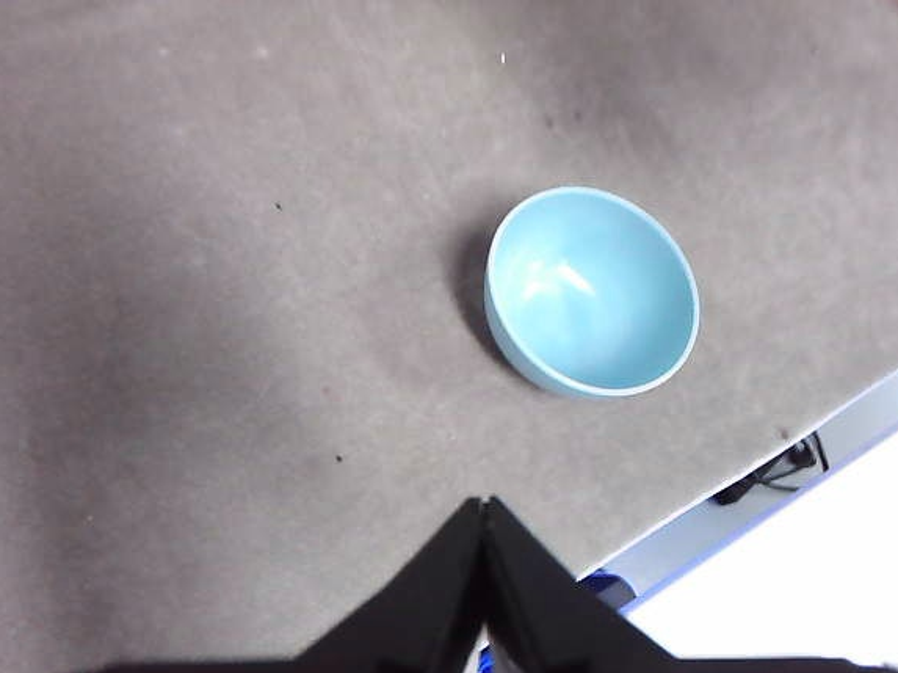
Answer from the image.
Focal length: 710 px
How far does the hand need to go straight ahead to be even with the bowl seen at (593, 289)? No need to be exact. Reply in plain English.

Close to 12 inches.

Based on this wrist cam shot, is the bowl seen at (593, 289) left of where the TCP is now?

no

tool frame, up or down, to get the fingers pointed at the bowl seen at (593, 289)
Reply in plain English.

Move down.

